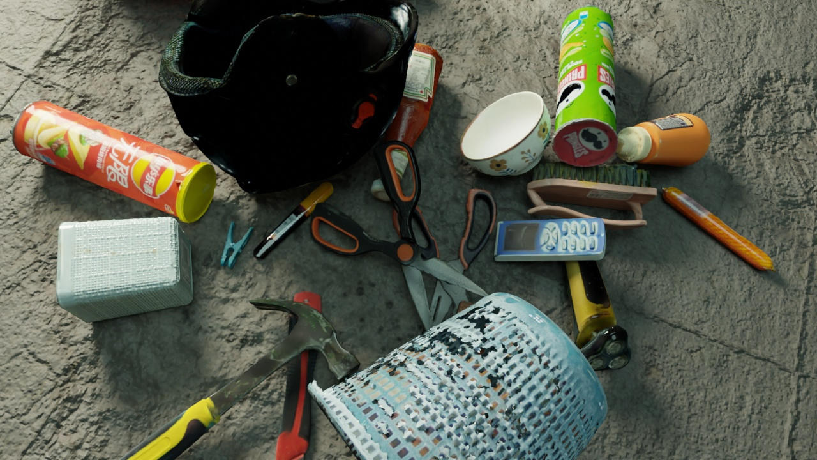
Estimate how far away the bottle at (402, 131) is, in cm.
72.3
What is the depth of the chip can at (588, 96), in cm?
72.3
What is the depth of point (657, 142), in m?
0.678
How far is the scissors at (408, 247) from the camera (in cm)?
65.4
